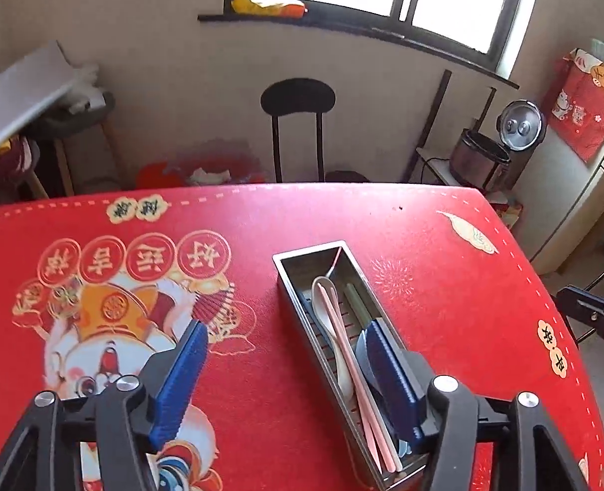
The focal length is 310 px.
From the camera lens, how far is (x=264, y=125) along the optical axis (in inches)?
44.98

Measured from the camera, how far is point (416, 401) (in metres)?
0.077

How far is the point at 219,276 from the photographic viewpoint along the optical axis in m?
0.371

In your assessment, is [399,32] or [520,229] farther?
[520,229]

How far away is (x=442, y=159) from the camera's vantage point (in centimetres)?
135.1

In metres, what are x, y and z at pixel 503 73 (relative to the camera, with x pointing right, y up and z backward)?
(1.107, 0.920, -1.203)

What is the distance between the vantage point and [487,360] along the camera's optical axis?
1.134 feet

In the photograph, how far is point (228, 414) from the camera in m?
0.264

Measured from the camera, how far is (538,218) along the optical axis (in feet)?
4.669

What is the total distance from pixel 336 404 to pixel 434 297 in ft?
0.724

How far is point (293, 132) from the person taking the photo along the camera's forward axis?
119.9 cm

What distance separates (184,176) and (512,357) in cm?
110.9

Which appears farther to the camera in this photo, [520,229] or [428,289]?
[520,229]

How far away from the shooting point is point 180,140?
1.081 m

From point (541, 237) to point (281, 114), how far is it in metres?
1.617

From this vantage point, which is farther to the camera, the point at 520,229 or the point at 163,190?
the point at 520,229

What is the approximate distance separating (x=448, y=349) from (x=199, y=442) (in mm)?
314

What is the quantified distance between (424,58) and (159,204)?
1204 mm

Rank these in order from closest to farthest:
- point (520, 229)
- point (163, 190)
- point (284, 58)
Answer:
point (163, 190)
point (284, 58)
point (520, 229)

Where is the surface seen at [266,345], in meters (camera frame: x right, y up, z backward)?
(-0.038, -0.110, -0.323)

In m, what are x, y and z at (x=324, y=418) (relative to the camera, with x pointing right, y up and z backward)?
(0.025, -0.176, -0.277)

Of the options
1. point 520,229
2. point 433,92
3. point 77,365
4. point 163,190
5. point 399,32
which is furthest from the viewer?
point 520,229

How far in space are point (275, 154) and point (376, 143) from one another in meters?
0.635
